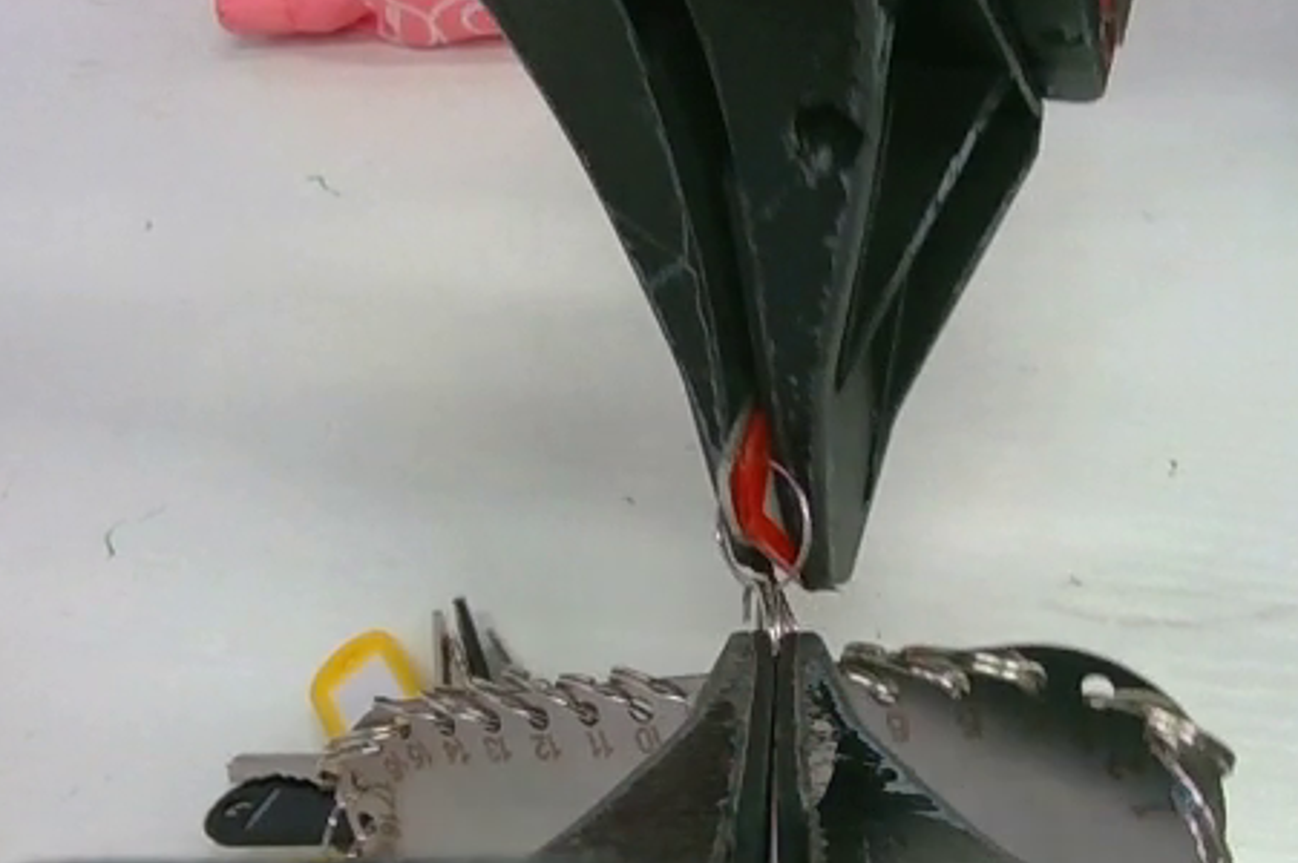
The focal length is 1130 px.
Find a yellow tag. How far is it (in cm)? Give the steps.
Position in the image: (369, 668)
Opposite edges: (316, 703), (407, 654)
Span in pixels = sqrt((407 - 316)^2 + (703 - 654)^2) = 103 px
True span ≈ 2.3 cm
Distance from the camera = focal length * true span / span in pixels = 1130 * 2.3 / 103 = 25.2 cm
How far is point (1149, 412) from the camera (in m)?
0.27
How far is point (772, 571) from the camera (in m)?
0.17
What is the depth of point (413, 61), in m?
0.39
